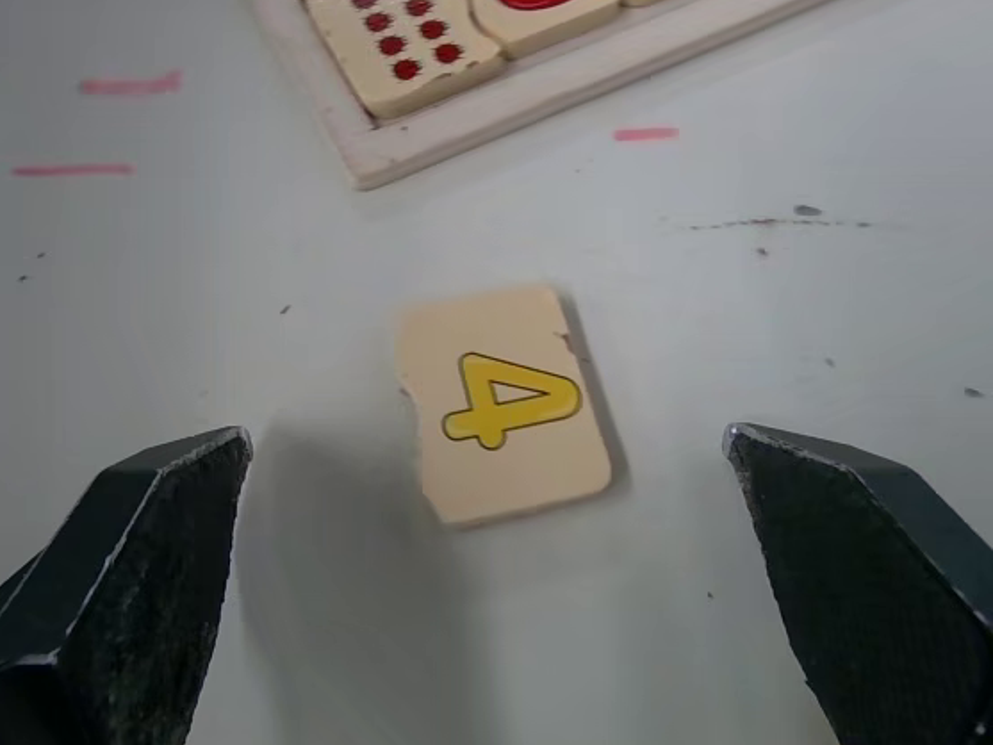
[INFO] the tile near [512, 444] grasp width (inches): 1
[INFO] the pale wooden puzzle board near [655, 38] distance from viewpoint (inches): 5
